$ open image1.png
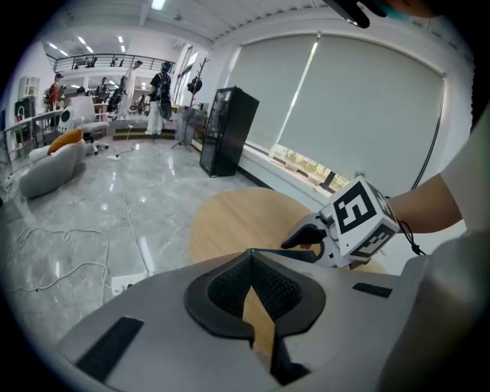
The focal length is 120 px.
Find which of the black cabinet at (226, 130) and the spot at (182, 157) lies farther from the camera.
The spot at (182, 157)
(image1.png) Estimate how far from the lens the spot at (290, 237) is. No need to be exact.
0.24 m
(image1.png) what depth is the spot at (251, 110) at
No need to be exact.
1.17 m
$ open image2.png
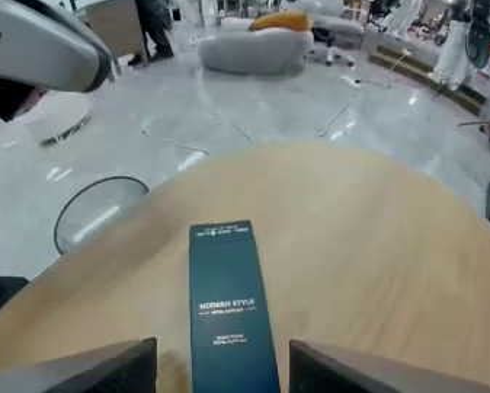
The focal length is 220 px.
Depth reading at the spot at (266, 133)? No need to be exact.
1.08 m
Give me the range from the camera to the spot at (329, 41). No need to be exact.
2.01 m
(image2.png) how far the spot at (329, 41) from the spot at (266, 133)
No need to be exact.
1.75 m
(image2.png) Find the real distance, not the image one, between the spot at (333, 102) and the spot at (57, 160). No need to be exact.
1.69 m
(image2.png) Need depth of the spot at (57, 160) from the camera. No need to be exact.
0.97 m
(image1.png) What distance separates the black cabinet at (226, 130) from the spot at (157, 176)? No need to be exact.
0.88 m
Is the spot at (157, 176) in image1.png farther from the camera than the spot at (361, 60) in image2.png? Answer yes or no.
No
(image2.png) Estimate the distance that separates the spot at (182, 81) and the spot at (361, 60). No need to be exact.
2.10 m
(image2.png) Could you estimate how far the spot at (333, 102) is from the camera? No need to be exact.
1.38 m
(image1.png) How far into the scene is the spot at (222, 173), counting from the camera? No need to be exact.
1.47 m
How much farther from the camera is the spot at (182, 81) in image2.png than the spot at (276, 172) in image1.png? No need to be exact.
0.22 m
